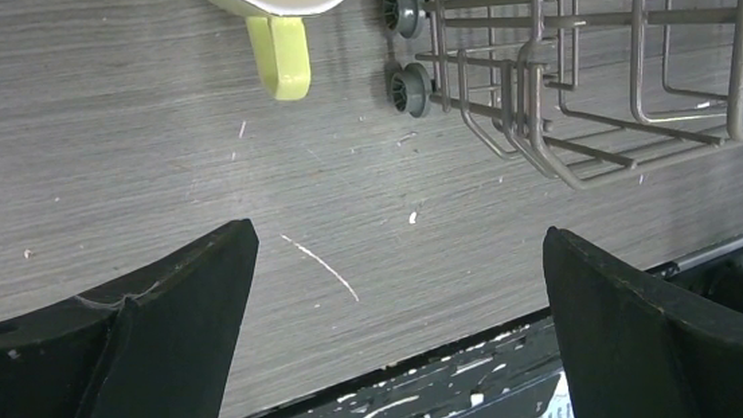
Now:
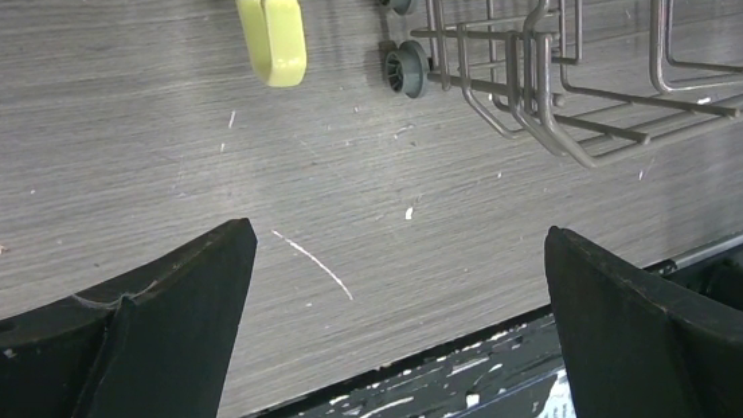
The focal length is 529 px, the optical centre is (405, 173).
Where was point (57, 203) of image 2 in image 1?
[79, 210]
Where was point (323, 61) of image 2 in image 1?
[329, 72]
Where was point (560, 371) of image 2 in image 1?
[562, 371]
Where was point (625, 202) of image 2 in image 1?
[626, 205]
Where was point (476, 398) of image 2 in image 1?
[480, 397]
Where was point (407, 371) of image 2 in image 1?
[413, 371]
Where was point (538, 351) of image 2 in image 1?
[541, 351]
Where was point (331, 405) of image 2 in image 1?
[338, 403]
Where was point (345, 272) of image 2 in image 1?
[352, 274]
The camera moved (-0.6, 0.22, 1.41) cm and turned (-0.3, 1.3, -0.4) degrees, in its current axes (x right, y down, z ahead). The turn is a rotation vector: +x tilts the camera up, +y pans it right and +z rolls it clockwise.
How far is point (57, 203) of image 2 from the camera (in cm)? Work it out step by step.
In image 1: (79, 210)
Lens distortion: small
Corrected for the turn = (79, 210) rotated by (0.3, -1.3, 0.4) degrees = (62, 205)
Parallax in x = 62 - 57 = 5 px, too small to triangulate
Depth by eye ≈ 27.9 cm
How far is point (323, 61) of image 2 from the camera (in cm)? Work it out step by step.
In image 1: (329, 72)
Lens distortion: small
Corrected for the turn = (329, 72) rotated by (0.3, -1.3, 0.4) degrees = (317, 68)
Parallax in y = 68 - 61 = 7 px, too small to triangulate
Depth by eye ≈ 32.5 cm
